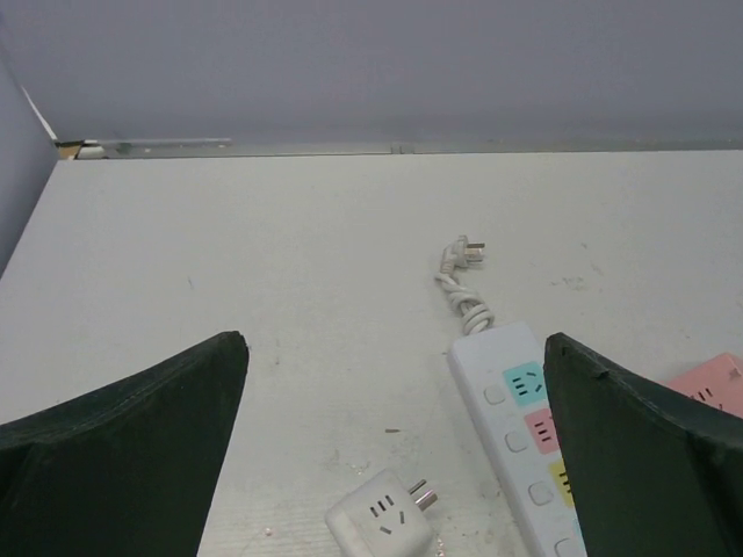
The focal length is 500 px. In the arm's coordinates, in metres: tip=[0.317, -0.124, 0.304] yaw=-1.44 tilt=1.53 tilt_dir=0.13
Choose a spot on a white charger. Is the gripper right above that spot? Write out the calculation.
White charger: pixel (377, 522)
Spot straight below the gripper: (383, 517)
Gap right in the picture ≈ -0.003 m
Gap up in the picture ≈ -0.003 m
Picture right, in the arm's axes = (cos(yaw), sin(yaw)) = (cos(-1.44), sin(-1.44)) = (0.130, -0.991)
Picture up, in the arm's axes = (-sin(yaw), cos(yaw)) = (0.991, 0.130)
Move = gap right × picture right + gap up × picture up = -0.003 × (0.130, -0.991) + (-0.003) × (0.991, 0.130) = (-0.003, 0.003) m
Target = tip + move = (0.317, -0.124) + (-0.003, 0.003) = (0.314, -0.121) m
Length of the move = √((-0.003)² + 0.003²) = 0.004 m
Lined up (within 0.02 m)? 0.004 < 0.02, so yes
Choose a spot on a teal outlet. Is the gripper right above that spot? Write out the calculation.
Teal outlet: pixel (524, 377)
Spot straight below the gripper: (383, 517)
Gap right in the picture ≈ 0.115 m
Gap up in the picture ≈ 0.120 m
Picture right, in the arm's axes = (cos(yaw), sin(yaw)) = (cos(-1.44), sin(-1.44)) = (0.130, -0.991)
Picture up, in the arm's axes = (-sin(yaw), cos(yaw)) = (0.991, 0.130)
Move = gap right × picture right + gap up × picture up = 0.115 × (0.130, -0.991) + 0.120 × (0.991, 0.130) = (0.134, -0.098) m
Target = tip + move = (0.317, -0.124) + (0.134, -0.098) = (0.451, -0.222) m
Length of the move = √(0.134² + (-0.098)²) = 0.166 m
Lined up (within 0.02 m)? 0.166 ≥ 0.02, so no
